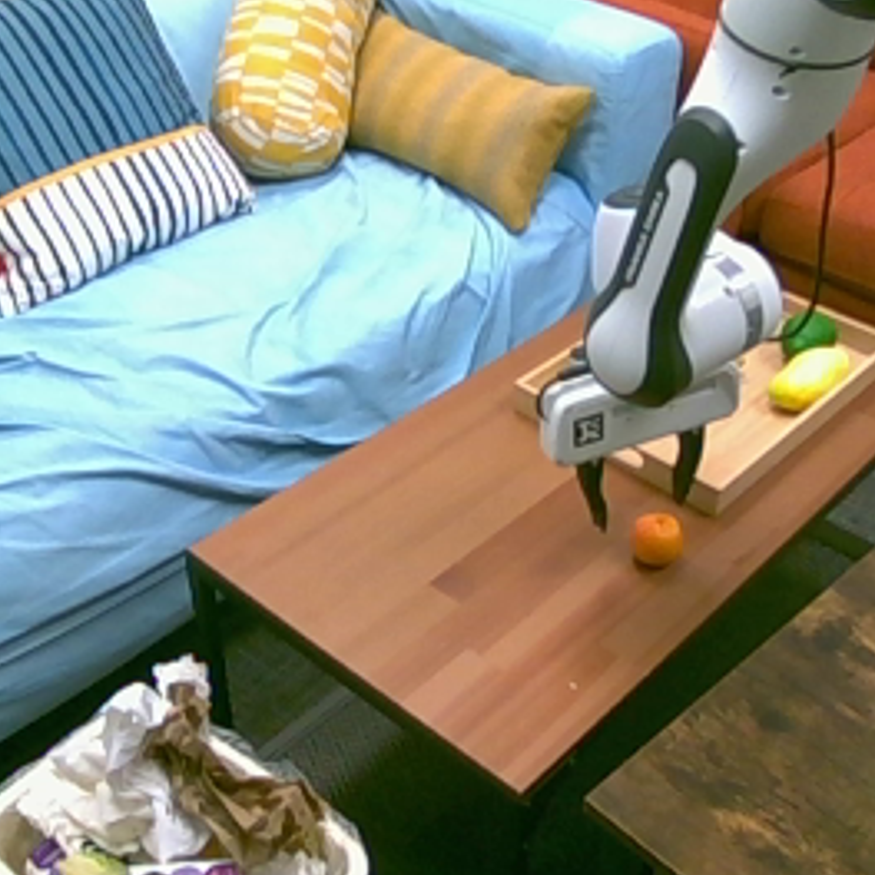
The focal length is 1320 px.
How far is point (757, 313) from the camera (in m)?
1.068
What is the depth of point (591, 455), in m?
1.229
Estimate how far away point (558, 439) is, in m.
1.204
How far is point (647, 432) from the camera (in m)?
1.239
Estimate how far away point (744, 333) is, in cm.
106.4
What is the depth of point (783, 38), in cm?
88.2
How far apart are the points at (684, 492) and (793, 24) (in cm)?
55.0
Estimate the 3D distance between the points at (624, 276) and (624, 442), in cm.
26.2
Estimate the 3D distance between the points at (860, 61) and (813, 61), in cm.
3.4
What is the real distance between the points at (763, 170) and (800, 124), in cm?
4.0
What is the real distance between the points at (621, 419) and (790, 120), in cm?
38.1
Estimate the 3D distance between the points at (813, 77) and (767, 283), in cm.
21.9
